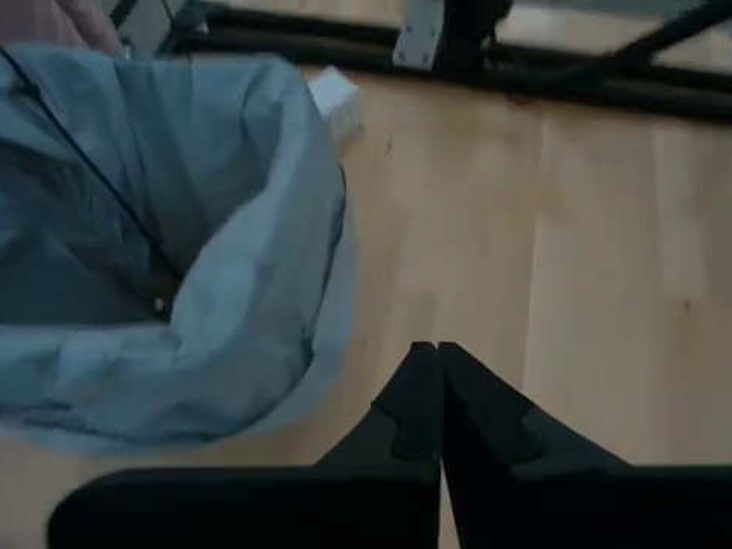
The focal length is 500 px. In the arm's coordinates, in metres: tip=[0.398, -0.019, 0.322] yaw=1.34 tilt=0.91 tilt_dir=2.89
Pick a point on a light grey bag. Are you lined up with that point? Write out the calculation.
Light grey bag: at (84, 375)
Where the gripper would land if it went straight down: (402, 523)
Gap right in the image ≈ -0.140 m
Gap up in the image ≈ 0.032 m
Image right, in the arm's axes = (cos(yaw), sin(yaw)) = (cos(1.34), sin(1.34)) = (0.229, 0.973)
Image up, in the arm's axes = (-sin(yaw), cos(yaw)) = (-0.973, 0.229)
Move = gap right × image right + gap up × image up = -0.140 × (0.229, 0.973) + 0.032 × (-0.973, 0.229) = (-0.063, -0.129) m
Goal = tip + move = (0.398, -0.019) + (-0.063, -0.129) = (0.335, -0.148) m
Length of the move = √((-0.063)² + (-0.129)²) = 0.144 m
Lined up (within 0.02 m)? 0.144 ≥ 0.02, so no
